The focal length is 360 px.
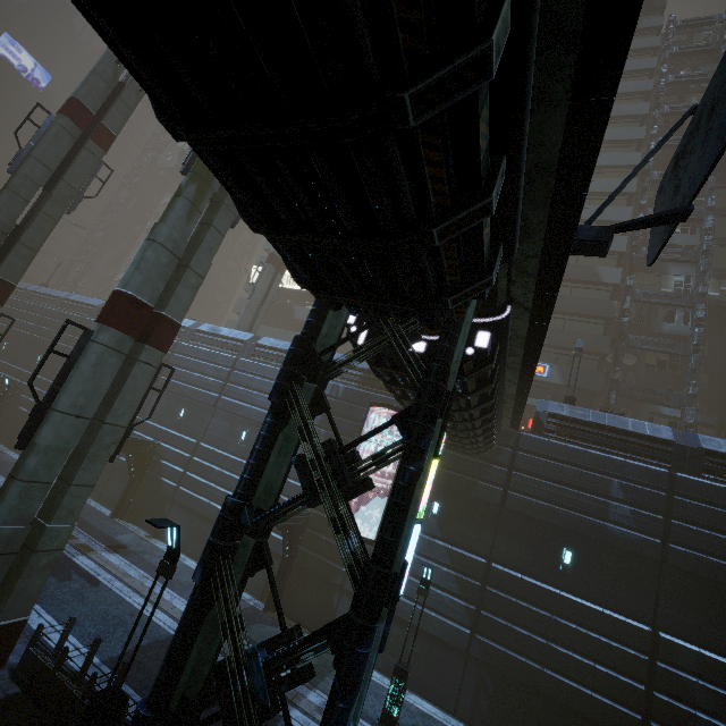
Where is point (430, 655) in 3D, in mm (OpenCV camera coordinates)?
(2886, 12492, 15523)

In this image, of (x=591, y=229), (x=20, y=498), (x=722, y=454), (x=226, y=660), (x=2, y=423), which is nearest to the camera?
(x=226, y=660)

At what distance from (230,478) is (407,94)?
883 inches

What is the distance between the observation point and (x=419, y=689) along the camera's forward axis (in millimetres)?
15219

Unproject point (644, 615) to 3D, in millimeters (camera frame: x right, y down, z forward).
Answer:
(10775, 9647, 13875)

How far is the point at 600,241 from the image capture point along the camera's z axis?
5828mm

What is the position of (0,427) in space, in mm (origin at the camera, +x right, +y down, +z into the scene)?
(-30390, 5374, 30438)

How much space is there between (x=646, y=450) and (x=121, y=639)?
21.6m

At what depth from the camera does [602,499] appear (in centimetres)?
1545

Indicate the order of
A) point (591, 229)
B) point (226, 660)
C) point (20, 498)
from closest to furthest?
point (226, 660) < point (591, 229) < point (20, 498)

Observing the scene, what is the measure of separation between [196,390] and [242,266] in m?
46.1

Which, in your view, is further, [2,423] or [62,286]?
[62,286]

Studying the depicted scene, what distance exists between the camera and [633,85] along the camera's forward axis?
3428 centimetres

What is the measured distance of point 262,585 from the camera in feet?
61.7

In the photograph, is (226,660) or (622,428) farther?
(622,428)

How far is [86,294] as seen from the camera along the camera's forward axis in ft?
188

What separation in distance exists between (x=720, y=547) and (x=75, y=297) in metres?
48.2

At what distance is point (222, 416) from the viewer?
23.6m

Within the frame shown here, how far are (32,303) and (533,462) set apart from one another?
4581cm

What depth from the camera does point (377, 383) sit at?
21.2 m

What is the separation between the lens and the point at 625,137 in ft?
107

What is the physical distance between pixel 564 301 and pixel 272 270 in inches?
951

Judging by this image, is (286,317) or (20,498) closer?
(20,498)
